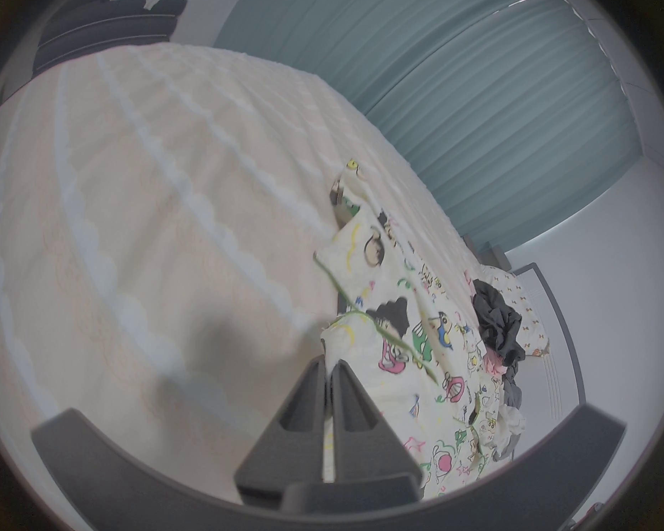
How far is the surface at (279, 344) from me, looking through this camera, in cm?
approx. 11.2 centimeters
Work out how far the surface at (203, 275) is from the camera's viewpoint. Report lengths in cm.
approx. 9.8 centimeters
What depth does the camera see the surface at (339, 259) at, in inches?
approx. 6.3 inches
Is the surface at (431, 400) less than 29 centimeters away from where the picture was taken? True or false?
true
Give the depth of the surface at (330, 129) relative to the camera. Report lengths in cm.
approx. 36.7 centimeters
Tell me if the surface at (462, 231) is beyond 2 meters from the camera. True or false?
false
